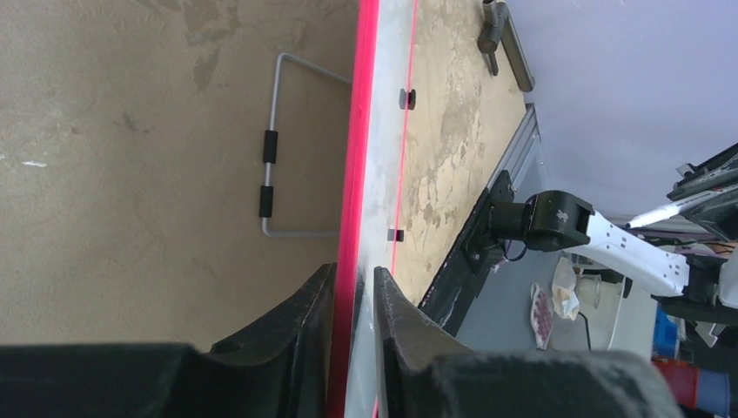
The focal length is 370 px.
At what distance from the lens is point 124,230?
0.768 feet

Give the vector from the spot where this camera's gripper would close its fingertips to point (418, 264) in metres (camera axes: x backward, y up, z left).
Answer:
(-0.348, -0.045, -0.065)

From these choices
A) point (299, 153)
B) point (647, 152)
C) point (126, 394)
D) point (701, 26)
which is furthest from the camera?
point (647, 152)

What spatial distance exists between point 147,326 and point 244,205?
0.107 m

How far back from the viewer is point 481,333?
658 mm

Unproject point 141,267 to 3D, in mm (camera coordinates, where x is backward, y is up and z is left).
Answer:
(-242, -36, 153)

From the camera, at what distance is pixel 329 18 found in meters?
0.350

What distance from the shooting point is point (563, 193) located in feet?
1.766

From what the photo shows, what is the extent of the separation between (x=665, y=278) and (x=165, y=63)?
26.37 inches

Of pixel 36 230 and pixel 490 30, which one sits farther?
pixel 490 30

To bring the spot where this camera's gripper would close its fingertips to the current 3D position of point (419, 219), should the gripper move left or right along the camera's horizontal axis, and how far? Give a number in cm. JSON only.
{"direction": "right", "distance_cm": 6.7}

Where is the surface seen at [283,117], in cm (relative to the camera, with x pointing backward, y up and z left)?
(-31.9, 8.1, 7.8)

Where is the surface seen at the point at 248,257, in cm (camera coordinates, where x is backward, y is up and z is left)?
(-30.2, -3.6, 10.3)

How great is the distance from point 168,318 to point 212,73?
176 millimetres

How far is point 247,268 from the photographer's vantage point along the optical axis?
0.302 meters

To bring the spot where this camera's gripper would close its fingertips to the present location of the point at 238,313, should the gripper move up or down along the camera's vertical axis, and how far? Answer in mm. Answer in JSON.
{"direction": "down", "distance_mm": 56}

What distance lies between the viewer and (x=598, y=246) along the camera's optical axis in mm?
529

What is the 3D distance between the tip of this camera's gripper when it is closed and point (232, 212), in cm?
17.6

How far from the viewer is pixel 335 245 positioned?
37.6 centimetres

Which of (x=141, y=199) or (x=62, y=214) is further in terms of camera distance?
(x=141, y=199)

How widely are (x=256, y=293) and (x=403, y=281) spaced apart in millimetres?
211

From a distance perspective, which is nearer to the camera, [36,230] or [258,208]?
[36,230]

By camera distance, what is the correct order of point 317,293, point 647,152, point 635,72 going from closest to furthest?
point 317,293
point 635,72
point 647,152

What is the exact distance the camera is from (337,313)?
11.3 centimetres

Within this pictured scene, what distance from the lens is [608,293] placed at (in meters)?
1.312

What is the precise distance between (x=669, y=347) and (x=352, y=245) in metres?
3.355

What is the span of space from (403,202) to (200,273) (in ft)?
0.836
